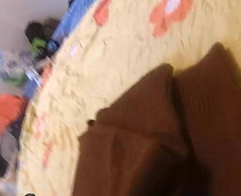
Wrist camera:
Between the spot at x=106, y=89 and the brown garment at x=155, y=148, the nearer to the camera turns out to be the brown garment at x=155, y=148.
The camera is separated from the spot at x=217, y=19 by 8.6 in.
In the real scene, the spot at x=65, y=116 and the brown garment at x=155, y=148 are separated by 16.2 in, point to point.
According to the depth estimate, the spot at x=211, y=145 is 5.6 in from the camera.
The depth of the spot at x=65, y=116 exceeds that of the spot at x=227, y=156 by 15.9 in.
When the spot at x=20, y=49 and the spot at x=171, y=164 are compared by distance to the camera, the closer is the spot at x=171, y=164.
